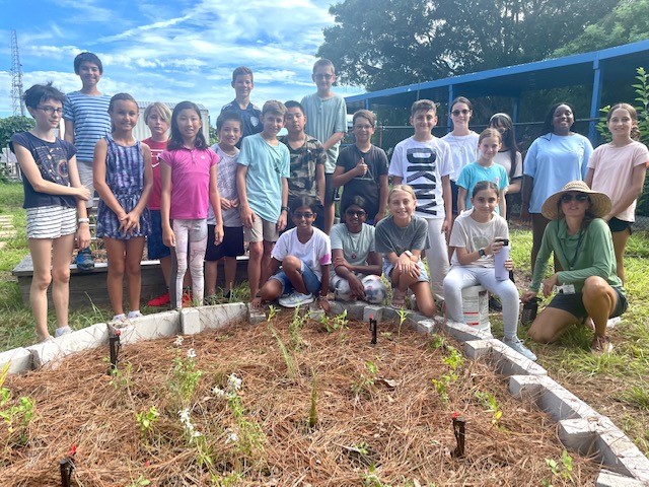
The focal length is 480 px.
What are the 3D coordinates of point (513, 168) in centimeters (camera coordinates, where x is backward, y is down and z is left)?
(-456, -71, -181)

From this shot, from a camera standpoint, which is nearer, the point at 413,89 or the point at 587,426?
the point at 587,426

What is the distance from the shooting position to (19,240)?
7273mm

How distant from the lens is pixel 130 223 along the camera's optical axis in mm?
3447

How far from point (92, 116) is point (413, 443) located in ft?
12.7

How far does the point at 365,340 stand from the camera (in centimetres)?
319

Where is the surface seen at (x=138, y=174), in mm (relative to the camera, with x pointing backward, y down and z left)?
(-3570, -520, 1394)

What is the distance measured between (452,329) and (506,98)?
1894cm

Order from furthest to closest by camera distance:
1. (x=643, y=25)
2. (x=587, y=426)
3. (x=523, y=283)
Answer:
(x=643, y=25) > (x=523, y=283) > (x=587, y=426)

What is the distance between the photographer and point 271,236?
13.7 feet

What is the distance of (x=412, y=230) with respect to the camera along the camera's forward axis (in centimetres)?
373

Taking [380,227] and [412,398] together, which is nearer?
[412,398]

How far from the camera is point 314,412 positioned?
2.16 m

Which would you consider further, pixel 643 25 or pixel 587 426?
pixel 643 25

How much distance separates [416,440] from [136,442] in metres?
1.19

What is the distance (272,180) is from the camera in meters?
4.05

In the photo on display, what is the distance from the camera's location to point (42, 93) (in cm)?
314

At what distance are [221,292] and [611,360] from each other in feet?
10.2

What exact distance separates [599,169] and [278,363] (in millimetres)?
3219

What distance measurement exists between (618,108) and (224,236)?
346 cm

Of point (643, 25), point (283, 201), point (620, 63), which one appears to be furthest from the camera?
point (643, 25)

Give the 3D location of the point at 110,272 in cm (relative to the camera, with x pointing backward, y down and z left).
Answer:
(-356, 22, 160)

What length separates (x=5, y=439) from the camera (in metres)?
2.04
